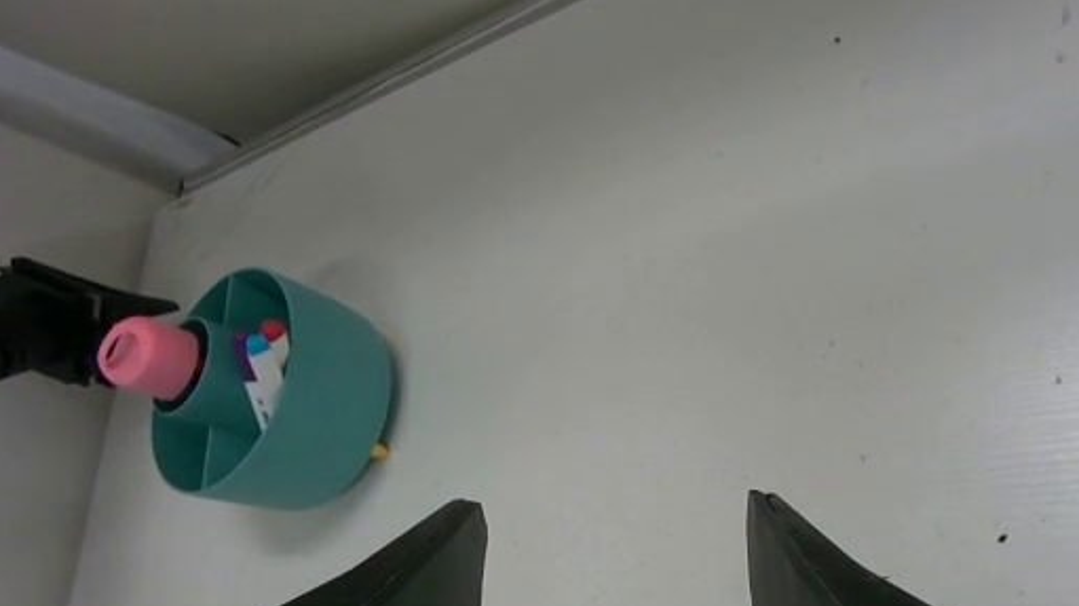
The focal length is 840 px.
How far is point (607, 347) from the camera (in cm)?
47.8
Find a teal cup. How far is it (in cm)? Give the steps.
Position in the image: (294, 463)
Edge pixels: (239, 501), (315, 293)
Span in the image = √((315 − 239)² + (501 − 293)²) = 221 px
Physical span ≈ 13.4 cm
Distance = focal length × physical span ÷ span in the image = 840 × 13.4 ÷ 221 = 50.9 cm
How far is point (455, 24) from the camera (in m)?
0.686
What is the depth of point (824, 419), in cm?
39.5
